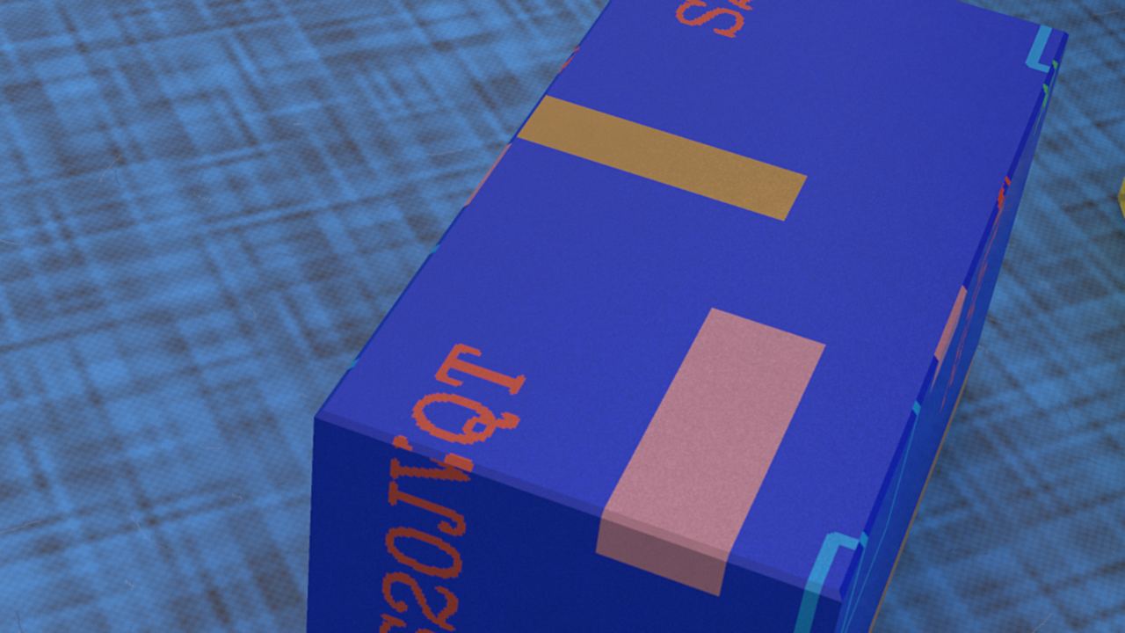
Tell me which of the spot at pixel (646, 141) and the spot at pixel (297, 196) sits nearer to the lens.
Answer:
Of the spot at pixel (646, 141) and the spot at pixel (297, 196), the one in front from the camera's view is the spot at pixel (646, 141).
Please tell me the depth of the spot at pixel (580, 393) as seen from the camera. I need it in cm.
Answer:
The estimated depth of the spot at pixel (580, 393) from the camera is 27.7cm.
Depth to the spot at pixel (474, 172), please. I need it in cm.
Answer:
The camera is separated from the spot at pixel (474, 172) by 43.0cm.
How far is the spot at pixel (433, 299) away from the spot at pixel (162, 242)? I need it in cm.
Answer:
The distance separating the spot at pixel (433, 299) and the spot at pixel (162, 242) is roughly 13.1cm.
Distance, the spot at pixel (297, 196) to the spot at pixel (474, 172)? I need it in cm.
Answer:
Taking depth into account, the spot at pixel (297, 196) and the spot at pixel (474, 172) are 3.4cm apart.
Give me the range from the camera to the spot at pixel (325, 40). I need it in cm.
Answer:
Judging by eye, the spot at pixel (325, 40) is 45.8cm from the camera.
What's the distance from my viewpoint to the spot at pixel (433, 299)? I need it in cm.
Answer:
The spot at pixel (433, 299) is at a depth of 28.8cm.
